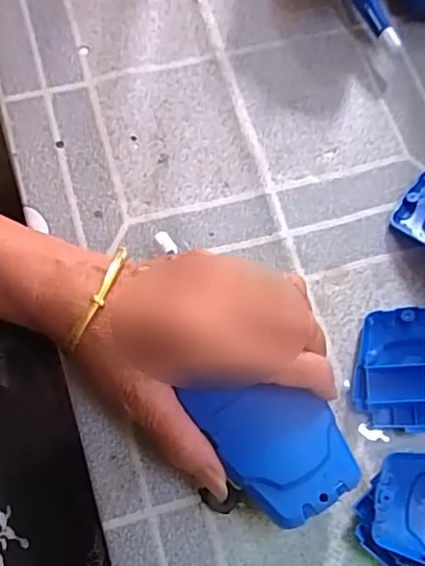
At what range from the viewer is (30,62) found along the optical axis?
1.255 feet

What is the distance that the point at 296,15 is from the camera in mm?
404

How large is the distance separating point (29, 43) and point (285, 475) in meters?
0.31

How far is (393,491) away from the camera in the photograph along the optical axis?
0.847ft

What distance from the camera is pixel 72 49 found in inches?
15.23

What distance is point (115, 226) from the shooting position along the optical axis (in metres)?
0.34

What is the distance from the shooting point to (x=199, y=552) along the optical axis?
0.25m

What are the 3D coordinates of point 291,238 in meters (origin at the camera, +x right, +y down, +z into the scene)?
(0.047, -0.021, 0.335)

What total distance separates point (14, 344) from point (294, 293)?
0.27 metres

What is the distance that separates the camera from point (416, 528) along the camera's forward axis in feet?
0.83

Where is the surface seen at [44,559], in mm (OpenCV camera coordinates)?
(-91, 152, 272)

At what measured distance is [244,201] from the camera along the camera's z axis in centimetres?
34.5

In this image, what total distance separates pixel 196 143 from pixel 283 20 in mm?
109

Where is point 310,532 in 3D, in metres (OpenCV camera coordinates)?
(0.051, 0.131, 0.263)

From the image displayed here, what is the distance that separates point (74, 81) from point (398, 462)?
301 millimetres

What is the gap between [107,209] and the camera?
1.117 feet
